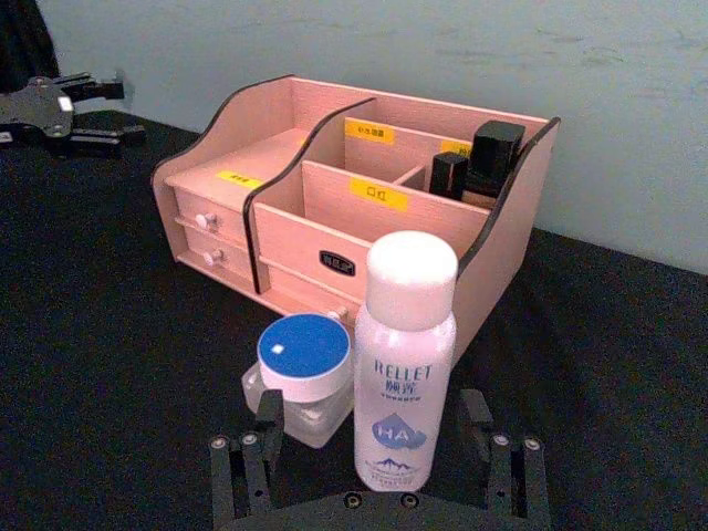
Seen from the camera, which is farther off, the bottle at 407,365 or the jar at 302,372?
jar
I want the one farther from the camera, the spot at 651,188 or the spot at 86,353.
spot at 651,188
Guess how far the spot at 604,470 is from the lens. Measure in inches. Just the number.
9.7
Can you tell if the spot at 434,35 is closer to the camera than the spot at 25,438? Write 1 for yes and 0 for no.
0
